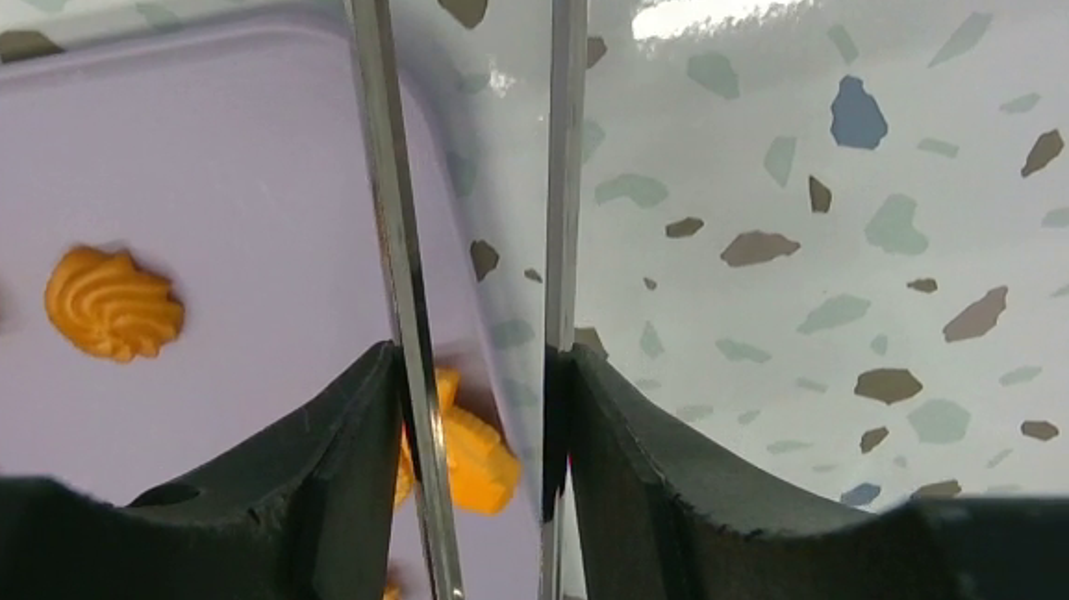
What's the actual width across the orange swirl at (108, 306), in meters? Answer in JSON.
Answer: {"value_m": 0.04}
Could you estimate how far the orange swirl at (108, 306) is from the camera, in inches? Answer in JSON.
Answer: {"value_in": 9}
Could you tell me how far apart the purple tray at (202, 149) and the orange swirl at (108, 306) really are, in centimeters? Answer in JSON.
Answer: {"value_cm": 6}
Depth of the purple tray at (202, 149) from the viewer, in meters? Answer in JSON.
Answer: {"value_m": 0.20}
